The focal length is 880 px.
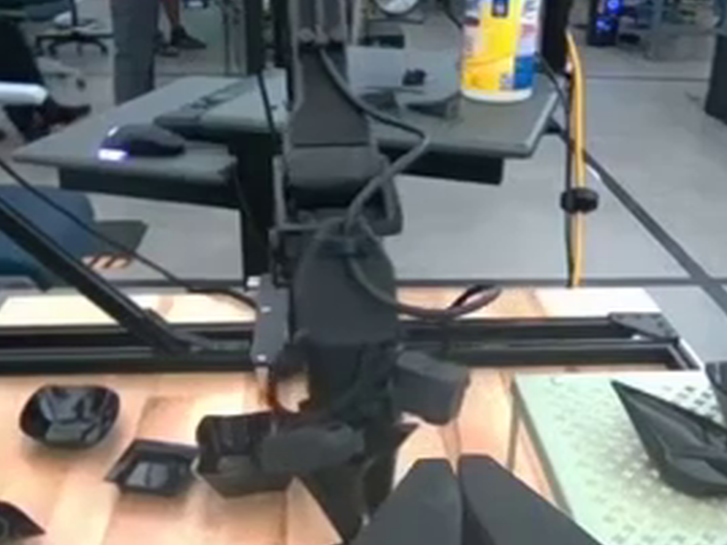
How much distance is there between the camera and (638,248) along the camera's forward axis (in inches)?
131.07

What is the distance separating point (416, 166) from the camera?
1.15m

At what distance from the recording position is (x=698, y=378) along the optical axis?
0.56 meters

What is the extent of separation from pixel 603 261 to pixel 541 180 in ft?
2.98

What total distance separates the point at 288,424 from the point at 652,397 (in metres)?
0.22

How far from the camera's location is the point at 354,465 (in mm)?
574

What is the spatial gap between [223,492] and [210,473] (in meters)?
0.02

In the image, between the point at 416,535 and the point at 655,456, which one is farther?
the point at 655,456

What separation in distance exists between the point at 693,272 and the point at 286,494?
2.76 meters

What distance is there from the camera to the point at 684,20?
21.130 ft

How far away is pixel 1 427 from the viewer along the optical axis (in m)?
0.77

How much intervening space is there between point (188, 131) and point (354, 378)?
2.865ft

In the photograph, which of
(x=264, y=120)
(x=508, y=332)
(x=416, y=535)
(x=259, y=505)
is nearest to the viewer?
(x=416, y=535)

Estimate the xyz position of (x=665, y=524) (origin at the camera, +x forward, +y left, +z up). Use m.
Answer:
(0.442, -0.155, -0.130)

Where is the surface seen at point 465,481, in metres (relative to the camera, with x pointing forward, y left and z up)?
(0.095, -0.011, -0.023)

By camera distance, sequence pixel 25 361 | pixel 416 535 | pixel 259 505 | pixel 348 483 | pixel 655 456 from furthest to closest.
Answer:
pixel 25 361 > pixel 259 505 > pixel 348 483 > pixel 655 456 > pixel 416 535

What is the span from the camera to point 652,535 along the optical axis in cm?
43.5

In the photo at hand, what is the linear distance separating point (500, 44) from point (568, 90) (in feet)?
0.99

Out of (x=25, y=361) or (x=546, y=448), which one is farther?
(x=25, y=361)

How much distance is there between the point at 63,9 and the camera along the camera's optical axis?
201.51 inches

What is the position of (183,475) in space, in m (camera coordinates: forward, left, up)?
(0.696, 0.144, -0.163)

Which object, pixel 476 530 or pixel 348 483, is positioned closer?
pixel 476 530

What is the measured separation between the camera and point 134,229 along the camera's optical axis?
3360mm
